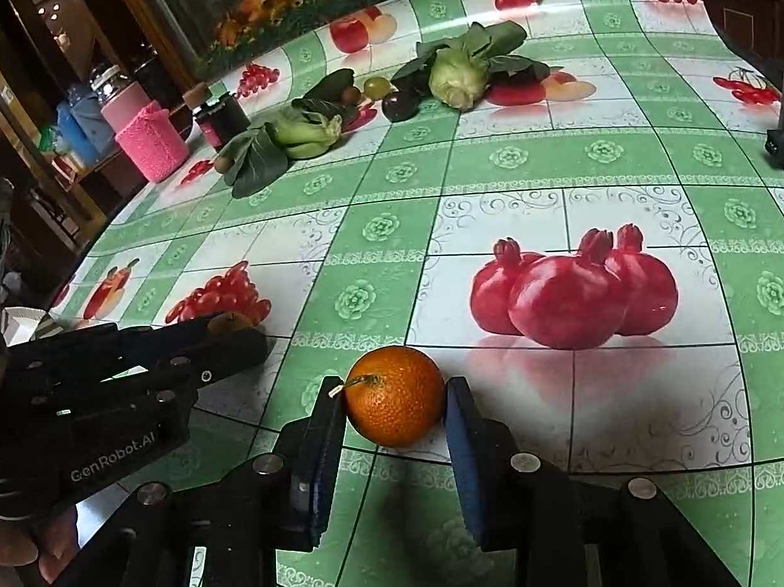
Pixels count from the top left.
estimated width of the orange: 3 centimetres
